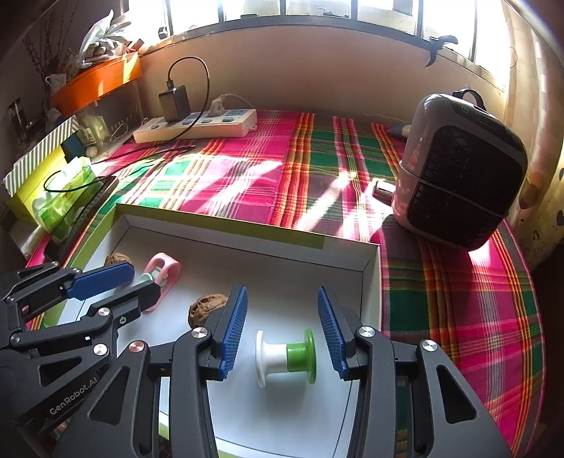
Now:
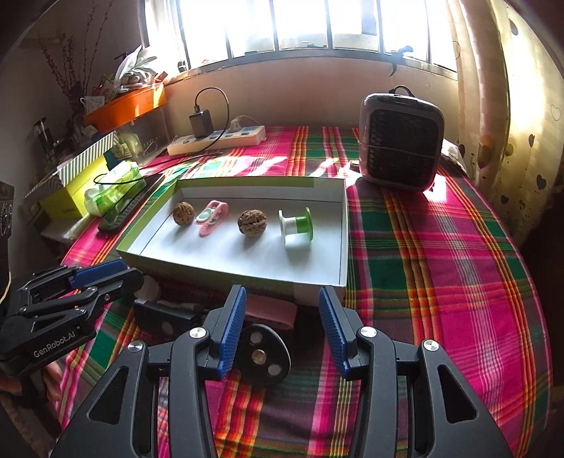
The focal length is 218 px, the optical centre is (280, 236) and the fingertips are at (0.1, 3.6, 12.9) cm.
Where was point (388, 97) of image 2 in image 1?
[467, 107]
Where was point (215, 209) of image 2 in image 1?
[160, 273]
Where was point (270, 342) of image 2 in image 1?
out of view
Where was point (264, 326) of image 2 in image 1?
out of view
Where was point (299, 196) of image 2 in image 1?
[299, 256]
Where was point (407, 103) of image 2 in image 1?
[491, 125]
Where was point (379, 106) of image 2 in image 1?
[451, 121]
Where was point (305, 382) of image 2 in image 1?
out of view
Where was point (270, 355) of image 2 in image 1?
out of view
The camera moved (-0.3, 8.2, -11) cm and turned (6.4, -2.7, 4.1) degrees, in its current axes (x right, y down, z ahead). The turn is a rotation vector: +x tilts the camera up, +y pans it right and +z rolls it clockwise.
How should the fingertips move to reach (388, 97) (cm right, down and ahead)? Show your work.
In image 1: (467, 107)
Lens distortion: too large to triangulate
Depth by eye ≈ 20.3 cm
Right of the camera ≈ 13.4 cm
Down from the camera ≈ -17.3 cm
From the fingertips = (right, down, depth) - fingertips = (13.4, -17.3, 20.3) - (0.1, 3.6, 12.9) = (13.3, -20.9, 7.4) cm
Is that point where the fingertips would close? no
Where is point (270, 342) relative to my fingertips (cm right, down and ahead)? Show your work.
In image 1: out of view, so can't triangulate
Depth by eye ≈ 13.4 cm
Right of the camera ≈ -0.7 cm
Down from the camera ≈ 7.1 cm
From the fingertips = (right, down, depth) - fingertips = (-0.7, 7.1, 13.4) - (0.1, 3.6, 12.9) = (-0.8, 3.5, 0.5) cm
Is that point where the fingertips would close? no
